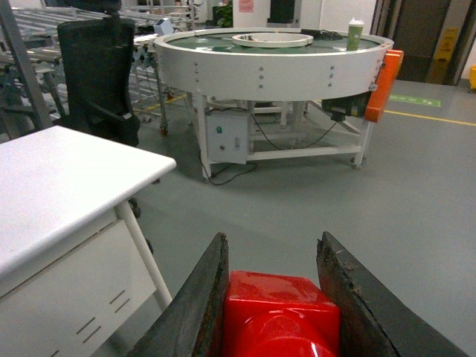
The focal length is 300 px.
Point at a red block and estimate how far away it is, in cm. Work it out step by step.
Pixel: (279, 308)
Endpoints: (224, 313), (340, 313)
Size in pixels = 340 - 224 = 116 px
Physical size ~ 3.1 cm
Distance = focal length * physical size / size in pixels = 300 * 3.1 / 116 = 8.0 cm
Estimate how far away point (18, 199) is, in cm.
58.8
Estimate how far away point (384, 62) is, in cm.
181.0
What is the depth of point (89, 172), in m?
0.673
